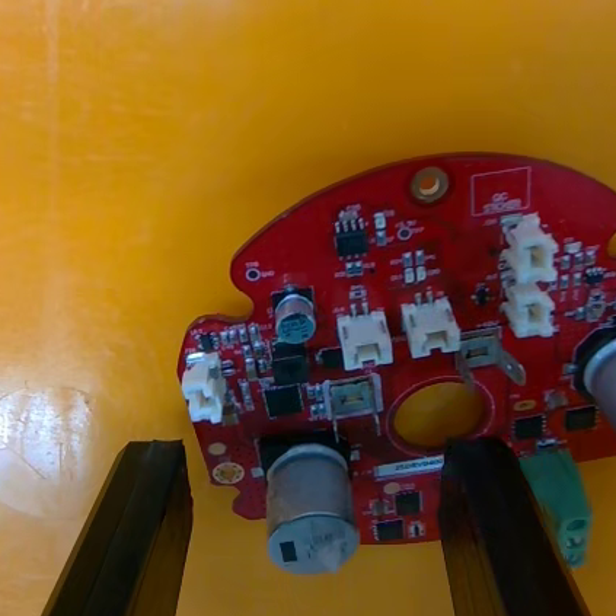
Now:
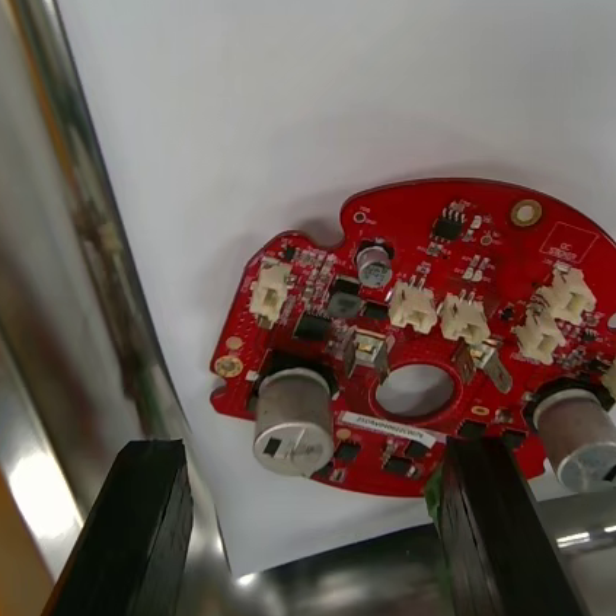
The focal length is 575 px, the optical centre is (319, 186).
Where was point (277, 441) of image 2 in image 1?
moved
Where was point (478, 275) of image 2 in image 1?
moved
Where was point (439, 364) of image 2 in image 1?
moved
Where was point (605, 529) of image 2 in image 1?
out of view
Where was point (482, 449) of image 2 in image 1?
on the gripper
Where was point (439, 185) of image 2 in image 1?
moved
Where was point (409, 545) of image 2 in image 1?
out of view
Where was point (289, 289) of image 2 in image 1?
moved
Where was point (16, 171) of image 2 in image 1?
out of view
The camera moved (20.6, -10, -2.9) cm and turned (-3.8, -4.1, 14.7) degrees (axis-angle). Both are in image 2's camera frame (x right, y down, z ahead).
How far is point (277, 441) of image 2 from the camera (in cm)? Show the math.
Same point in image 1: it moved, so can't triangulate
Estimated depth: about 11.0 cm
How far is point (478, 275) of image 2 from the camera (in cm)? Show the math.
Same point in image 1: it moved, so can't triangulate
Estimated depth: about 11.2 cm
